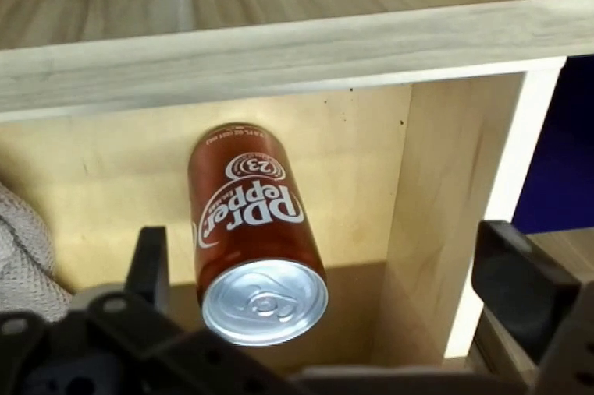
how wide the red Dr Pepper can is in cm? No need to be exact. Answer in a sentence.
The width across the red Dr Pepper can works out to 5 cm.

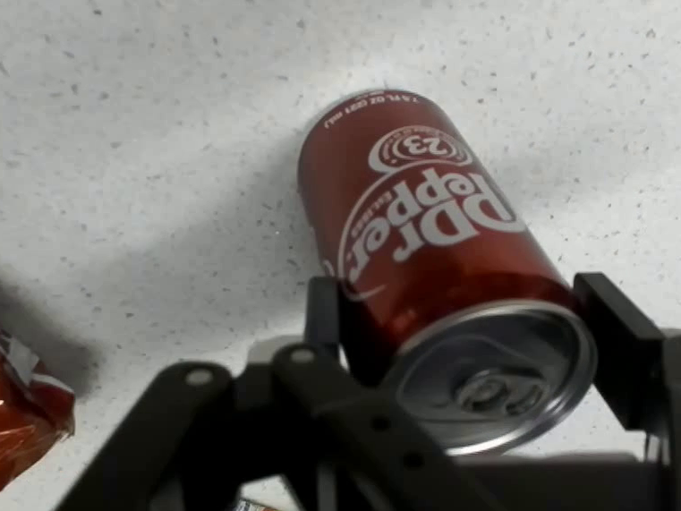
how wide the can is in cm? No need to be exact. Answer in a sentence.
The width across the can works out to 5 cm.

